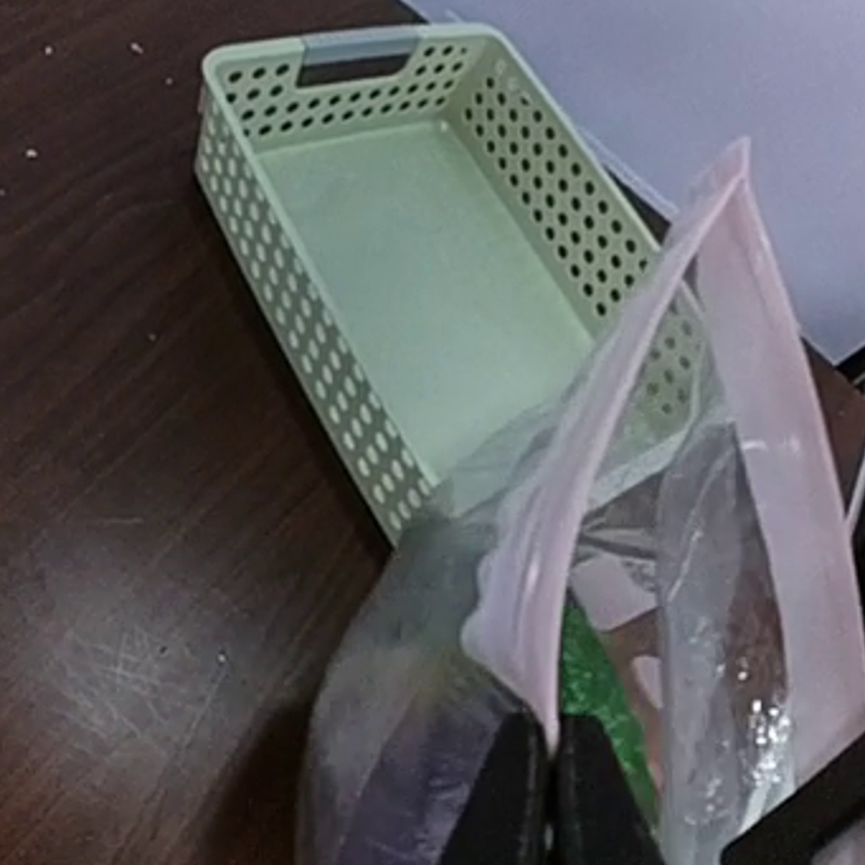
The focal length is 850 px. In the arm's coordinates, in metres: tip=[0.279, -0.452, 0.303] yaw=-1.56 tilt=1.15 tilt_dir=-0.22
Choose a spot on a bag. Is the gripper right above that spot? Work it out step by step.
Bag: pixel (554, 566)
Going straight down, the gripper lands at: (231, 818)
Gap right in the picture ≈ -0.006 m, ignoring height (the point only appears right of the landing spot because of the viewpoint)
Gap up in the picture ≈ 0.020 m
Picture right, in the arm's axes = (cos(yaw), sin(yaw)) = (cos(-1.56), sin(-1.56)) = (0.011, -1.000)
Picture up, in the arm's axes = (-sin(yaw), cos(yaw)) = (1.000, 0.011)
Move = gap right * picture right + gap up * picture up = -0.006 * (0.011, -1.000) + 0.020 * (1.000, 0.011) = (0.020, 0.006) m
Target = tip + move = (0.279, -0.452) + (0.020, 0.006) = (0.299, -0.446) m
Distance to move = sqrt(0.020^2 + 0.006^2) = 0.021 m
Lined up (within 0.02 m)? 0.021 >= 0.02, so no
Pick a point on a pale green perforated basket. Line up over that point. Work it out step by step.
Pale green perforated basket: pixel (435, 244)
Going straight down, the gripper lands at: (231, 818)
Gap right in the picture ≈ 0.062 m
Gap up in the picture ≈ 0.335 m
Picture right, in the arm's axes = (cos(yaw), sin(yaw)) = (cos(-1.56), sin(-1.56)) = (0.011, -1.000)
Picture up, in the arm's axes = (-sin(yaw), cos(yaw)) = (1.000, 0.011)
Move = gap right * picture right + gap up * picture up = 0.062 * (0.011, -1.000) + 0.335 * (1.000, 0.011) = (0.336, -0.058) m
Target = tip + move = (0.279, -0.452) + (0.336, -0.058) = (0.615, -0.510) m
Distance to move = sqrt(0.336^2 + (-0.058)^2) = 0.341 m
Lined up before the move (within 0.02 m)? 0.341 >= 0.02, so no
